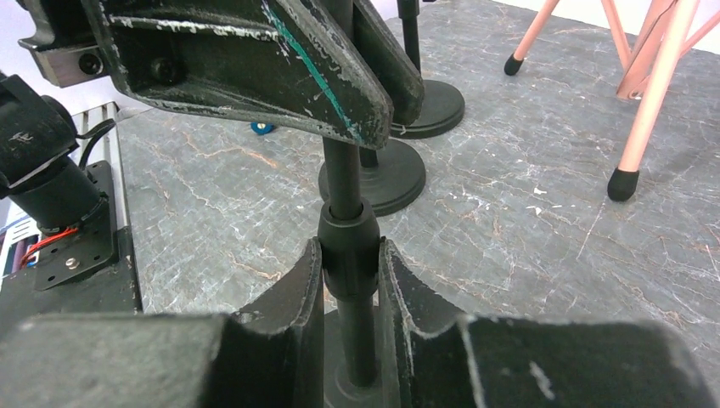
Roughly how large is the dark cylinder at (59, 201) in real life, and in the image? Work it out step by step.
Real span ≈ 5.7 cm
Endpoints: (38, 174), (76, 222)
Span in the image = sqrt((76 - 38)^2 + (222 - 174)^2) = 61 px
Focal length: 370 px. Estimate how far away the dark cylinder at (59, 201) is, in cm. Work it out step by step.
Distance from the camera = focal length * real span / span in the image = 370 * 5.7 / 61 = 34.6 cm
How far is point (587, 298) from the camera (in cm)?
25.6
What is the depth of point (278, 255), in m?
0.327
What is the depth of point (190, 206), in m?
0.394
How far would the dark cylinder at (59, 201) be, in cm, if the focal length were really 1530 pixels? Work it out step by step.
Distance from the camera = focal length * real span / span in the image = 1530 * 5.7 / 61 = 143.0 cm
